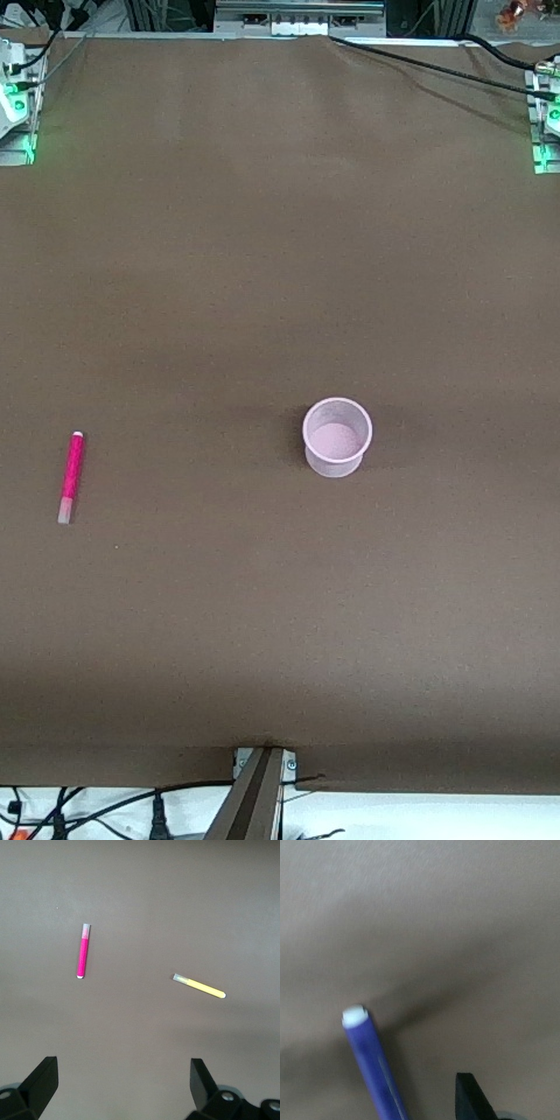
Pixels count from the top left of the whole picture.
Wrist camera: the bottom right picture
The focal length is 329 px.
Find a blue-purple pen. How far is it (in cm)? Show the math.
Pixel: (379, 1076)
Edges: (367, 1087), (393, 1078)
Apparent size = sqrt((393 - 367)**2 + (1087 - 1078)**2) = 28 px
Real size ~ 1.5 cm
Depth = focal length * real size / apparent size = 329 * 1.5 / 28 = 17.6 cm
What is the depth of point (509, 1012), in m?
0.178
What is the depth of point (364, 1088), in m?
0.188
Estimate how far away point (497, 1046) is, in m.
0.182
